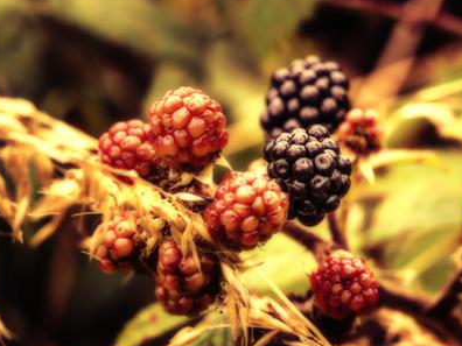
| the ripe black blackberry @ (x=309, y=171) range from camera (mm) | 254 |
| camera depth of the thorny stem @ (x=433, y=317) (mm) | 295 |
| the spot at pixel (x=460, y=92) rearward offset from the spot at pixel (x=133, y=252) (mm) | 80 |
